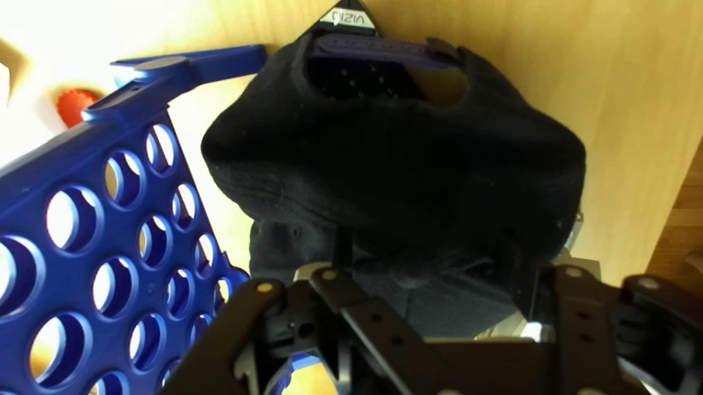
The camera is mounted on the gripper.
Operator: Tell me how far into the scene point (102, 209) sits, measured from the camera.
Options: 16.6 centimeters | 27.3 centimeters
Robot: 16.6 centimeters
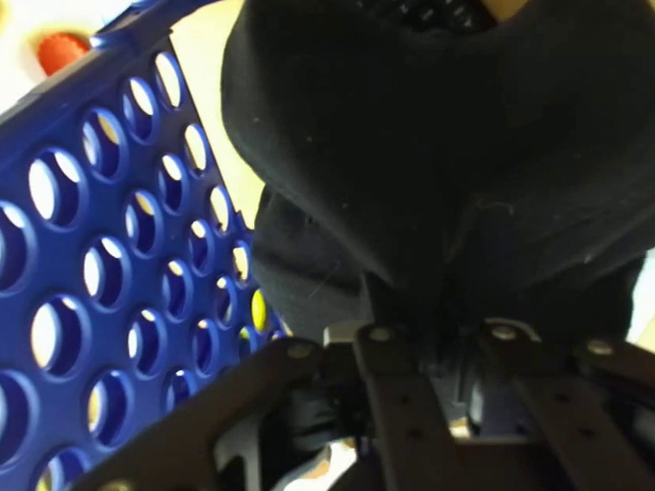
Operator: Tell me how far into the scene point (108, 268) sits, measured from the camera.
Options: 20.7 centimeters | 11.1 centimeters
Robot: 20.7 centimeters
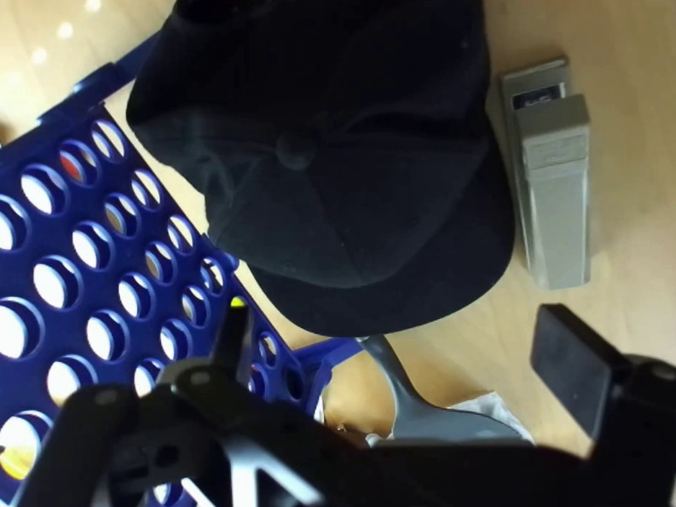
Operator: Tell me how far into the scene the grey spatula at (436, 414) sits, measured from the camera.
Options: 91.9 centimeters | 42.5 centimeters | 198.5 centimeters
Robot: 42.5 centimeters
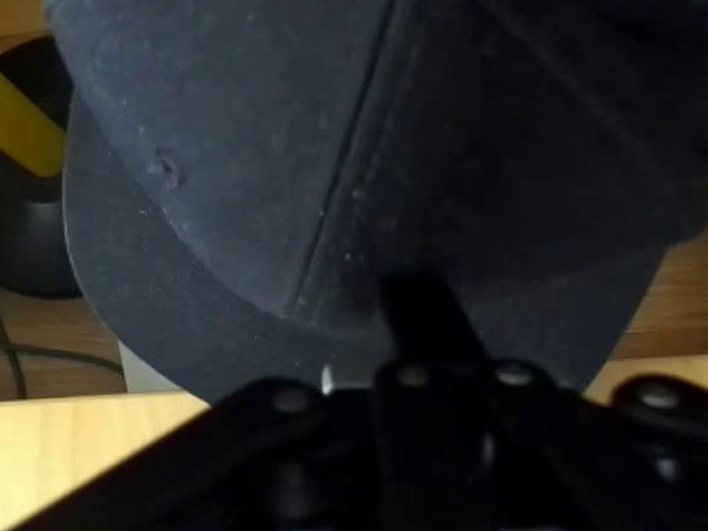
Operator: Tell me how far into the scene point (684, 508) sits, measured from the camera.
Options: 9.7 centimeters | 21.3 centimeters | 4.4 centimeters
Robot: 9.7 centimeters
